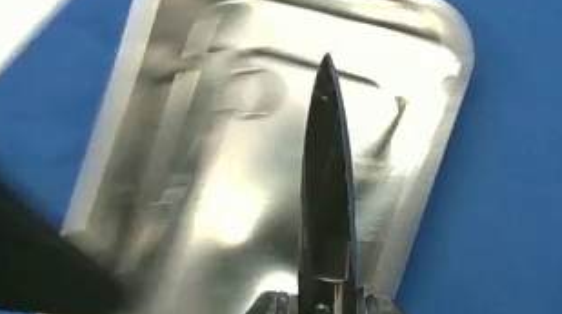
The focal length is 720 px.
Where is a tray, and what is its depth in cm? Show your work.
Location: (184, 204)
Endpoints: (86, 159), (407, 260)
Size in pixels = √((407 - 86)² + (260 - 159)²) = 337 px
True size ≈ 16.4 cm
Depth = focal length × true size / size in pixels = 720 × 16.4 / 337 = 35.0 cm
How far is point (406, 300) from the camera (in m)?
0.337
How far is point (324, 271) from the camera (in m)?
0.129
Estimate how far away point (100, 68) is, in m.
0.404
